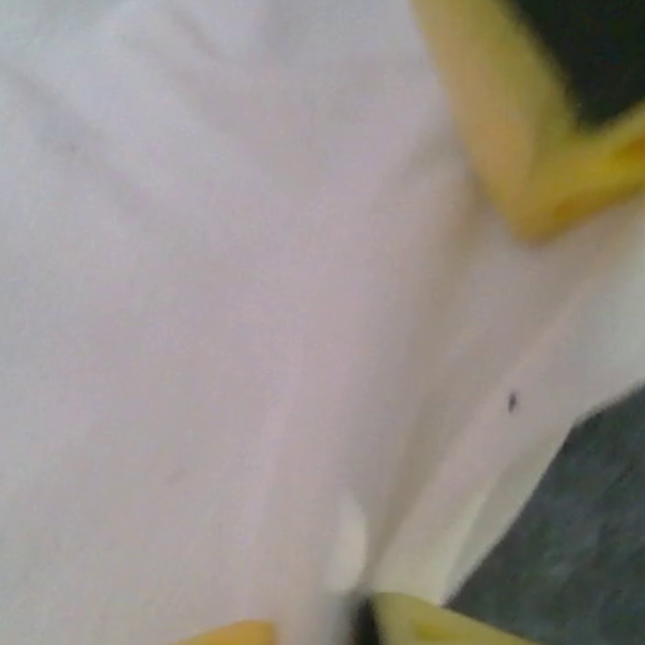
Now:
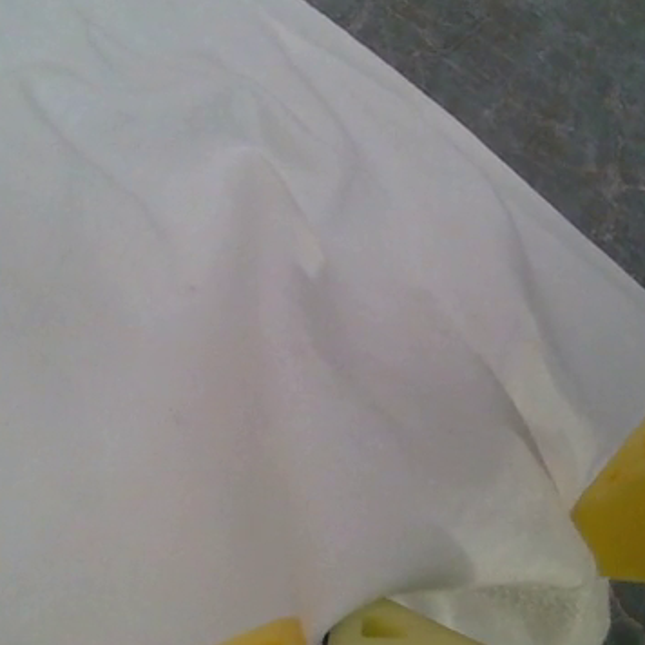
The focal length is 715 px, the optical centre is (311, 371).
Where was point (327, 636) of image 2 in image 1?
on the gripper
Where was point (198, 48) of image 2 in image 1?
out of view
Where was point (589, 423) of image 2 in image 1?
out of view
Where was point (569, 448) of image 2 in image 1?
out of view
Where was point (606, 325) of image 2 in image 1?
out of view
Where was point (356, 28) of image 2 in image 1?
out of view
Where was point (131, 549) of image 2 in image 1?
out of view
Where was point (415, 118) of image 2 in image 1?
out of view
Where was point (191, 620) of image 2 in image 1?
[66, 578]
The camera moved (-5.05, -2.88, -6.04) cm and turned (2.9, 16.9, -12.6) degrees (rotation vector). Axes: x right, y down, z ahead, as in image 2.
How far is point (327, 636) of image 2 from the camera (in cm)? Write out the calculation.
In image 1: it moves with the camera, so can't triangulate
Depth by eye ≈ 8.0 cm
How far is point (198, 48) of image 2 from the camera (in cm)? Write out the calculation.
In image 1: out of view, so can't triangulate
Depth by eye ≈ 25.8 cm
